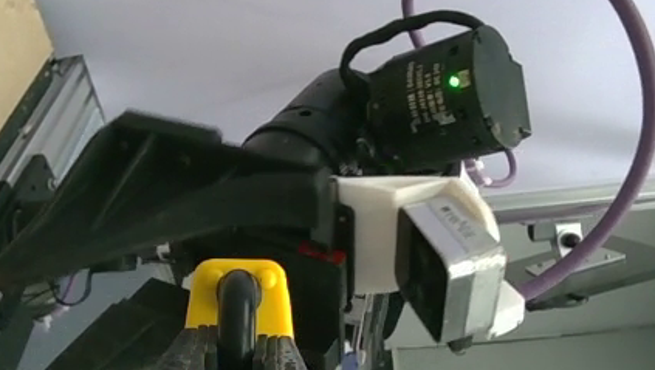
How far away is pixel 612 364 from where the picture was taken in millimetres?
3355

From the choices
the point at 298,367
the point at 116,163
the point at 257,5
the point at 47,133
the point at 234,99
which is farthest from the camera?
the point at 234,99

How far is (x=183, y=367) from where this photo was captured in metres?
0.108

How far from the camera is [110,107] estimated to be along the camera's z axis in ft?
2.939

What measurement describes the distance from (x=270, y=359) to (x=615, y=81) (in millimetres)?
860

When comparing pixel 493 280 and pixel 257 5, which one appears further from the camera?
pixel 257 5

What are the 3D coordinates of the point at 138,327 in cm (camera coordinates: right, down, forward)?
(-8.5, 6.4, 29.1)

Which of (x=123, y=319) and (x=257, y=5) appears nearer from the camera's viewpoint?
(x=123, y=319)

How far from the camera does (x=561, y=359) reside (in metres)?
3.393

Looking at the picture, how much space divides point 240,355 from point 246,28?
75.2 cm

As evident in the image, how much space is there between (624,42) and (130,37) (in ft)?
1.975

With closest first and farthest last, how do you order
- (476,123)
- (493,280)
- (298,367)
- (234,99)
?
(298,367), (493,280), (476,123), (234,99)

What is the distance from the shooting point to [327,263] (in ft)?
0.884

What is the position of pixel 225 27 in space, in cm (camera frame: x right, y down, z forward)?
(-12.7, -19.3, 82.7)

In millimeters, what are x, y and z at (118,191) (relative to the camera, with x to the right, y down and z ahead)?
(-80, 2, 251)

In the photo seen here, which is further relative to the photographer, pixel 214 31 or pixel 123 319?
pixel 214 31

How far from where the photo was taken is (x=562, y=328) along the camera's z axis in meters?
3.499

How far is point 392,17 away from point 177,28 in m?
0.263

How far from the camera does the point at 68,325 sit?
0.716m

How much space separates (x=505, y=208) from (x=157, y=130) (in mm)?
763

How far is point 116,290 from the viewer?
0.856 m

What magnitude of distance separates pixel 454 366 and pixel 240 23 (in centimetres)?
291.6

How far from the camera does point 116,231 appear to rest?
0.233 meters
